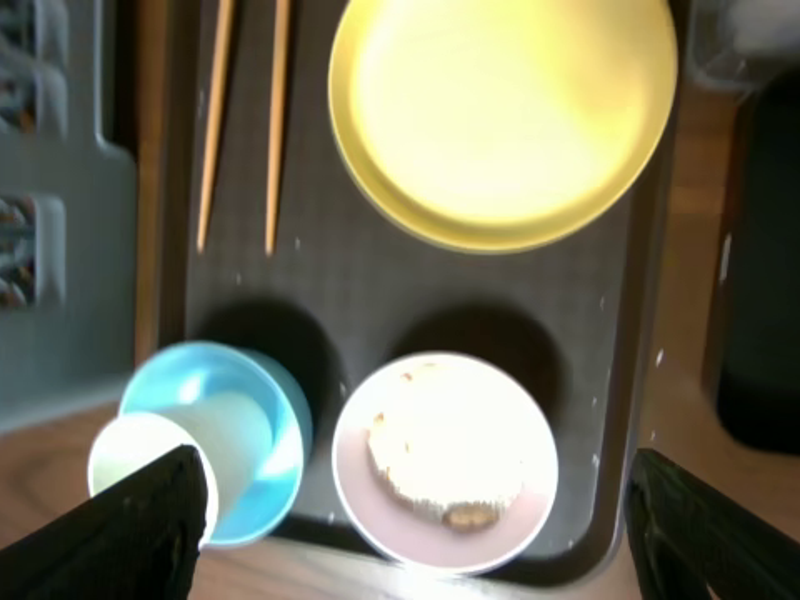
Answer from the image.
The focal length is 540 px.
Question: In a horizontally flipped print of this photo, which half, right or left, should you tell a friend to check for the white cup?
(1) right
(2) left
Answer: (1)

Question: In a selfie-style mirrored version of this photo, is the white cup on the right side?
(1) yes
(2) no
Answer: (1)

